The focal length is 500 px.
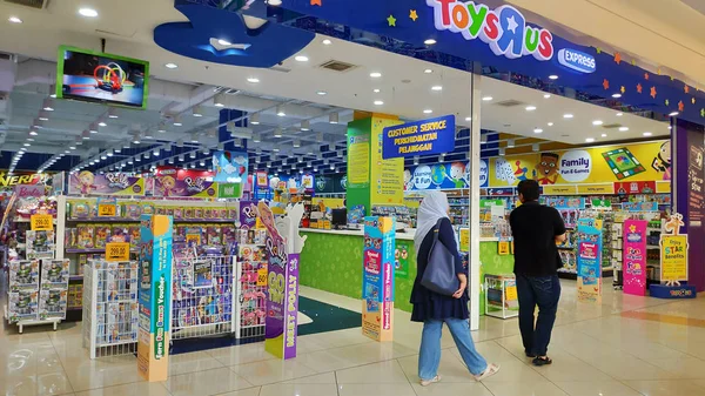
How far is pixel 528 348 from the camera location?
183 inches

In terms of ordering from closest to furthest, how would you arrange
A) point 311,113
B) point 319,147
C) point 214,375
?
point 214,375
point 311,113
point 319,147

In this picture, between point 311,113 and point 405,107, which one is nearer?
point 405,107

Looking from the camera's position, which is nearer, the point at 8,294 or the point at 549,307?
the point at 549,307

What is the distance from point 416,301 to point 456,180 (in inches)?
524

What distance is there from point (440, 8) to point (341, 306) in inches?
164

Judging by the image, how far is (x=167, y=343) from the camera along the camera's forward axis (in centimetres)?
397

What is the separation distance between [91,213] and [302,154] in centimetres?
1701

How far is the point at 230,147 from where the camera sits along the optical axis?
16828mm

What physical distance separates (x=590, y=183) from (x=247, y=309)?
10.3 m

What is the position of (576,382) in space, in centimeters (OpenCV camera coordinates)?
(180, 149, 402)

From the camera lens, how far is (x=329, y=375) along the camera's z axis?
4.12 m

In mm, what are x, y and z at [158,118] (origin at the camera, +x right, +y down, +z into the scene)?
(-5581, -2293, 14336)

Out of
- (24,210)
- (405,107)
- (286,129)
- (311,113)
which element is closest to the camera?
(24,210)

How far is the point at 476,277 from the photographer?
5.81 m

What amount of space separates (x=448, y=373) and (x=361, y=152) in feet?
21.2

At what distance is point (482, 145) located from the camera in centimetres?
1508

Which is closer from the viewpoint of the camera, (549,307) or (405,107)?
(549,307)

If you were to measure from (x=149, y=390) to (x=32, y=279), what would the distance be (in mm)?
2720

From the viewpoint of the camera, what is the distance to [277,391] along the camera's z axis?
3.73 m

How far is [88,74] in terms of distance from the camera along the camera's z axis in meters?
5.70

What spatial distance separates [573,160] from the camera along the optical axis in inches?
524

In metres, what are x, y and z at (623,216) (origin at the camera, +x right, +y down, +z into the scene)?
(5.28, 0.37, 9.73)
